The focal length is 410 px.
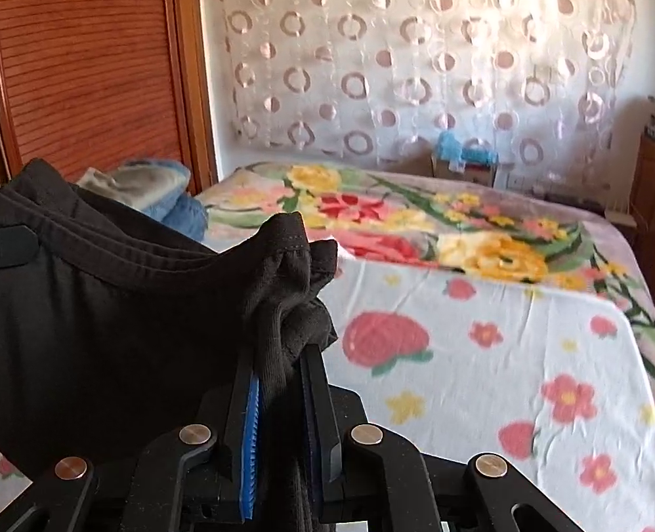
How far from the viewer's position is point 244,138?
2.237 metres

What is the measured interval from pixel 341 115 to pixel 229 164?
2.486ft

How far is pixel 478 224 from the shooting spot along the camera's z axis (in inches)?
44.65

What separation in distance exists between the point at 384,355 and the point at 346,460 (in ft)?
0.925

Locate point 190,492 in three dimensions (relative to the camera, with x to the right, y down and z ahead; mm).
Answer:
(-23, 40, 63)

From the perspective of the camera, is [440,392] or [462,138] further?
[462,138]

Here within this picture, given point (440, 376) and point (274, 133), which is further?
point (274, 133)

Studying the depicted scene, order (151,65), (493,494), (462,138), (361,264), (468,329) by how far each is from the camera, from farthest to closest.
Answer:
(462,138) > (151,65) > (361,264) > (468,329) > (493,494)

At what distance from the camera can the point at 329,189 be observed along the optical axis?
1325 mm

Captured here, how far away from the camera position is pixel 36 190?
174 millimetres

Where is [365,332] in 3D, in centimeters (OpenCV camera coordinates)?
(3.5, 6.0, 37.5)

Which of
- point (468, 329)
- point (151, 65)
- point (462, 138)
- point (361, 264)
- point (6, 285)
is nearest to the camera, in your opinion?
point (6, 285)

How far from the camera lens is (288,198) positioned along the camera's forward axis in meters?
1.246

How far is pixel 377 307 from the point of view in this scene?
0.407 m

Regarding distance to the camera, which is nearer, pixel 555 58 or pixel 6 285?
pixel 6 285

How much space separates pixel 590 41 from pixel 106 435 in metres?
2.105

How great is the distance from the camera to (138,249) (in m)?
0.165

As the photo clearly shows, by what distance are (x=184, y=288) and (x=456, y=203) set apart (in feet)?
3.993

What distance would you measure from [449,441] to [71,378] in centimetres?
24.6

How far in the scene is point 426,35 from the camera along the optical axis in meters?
1.678

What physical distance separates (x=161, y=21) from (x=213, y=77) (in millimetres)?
1090

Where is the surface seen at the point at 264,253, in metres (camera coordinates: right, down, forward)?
(-0.019, -0.004, 0.126)

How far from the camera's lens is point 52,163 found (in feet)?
2.675
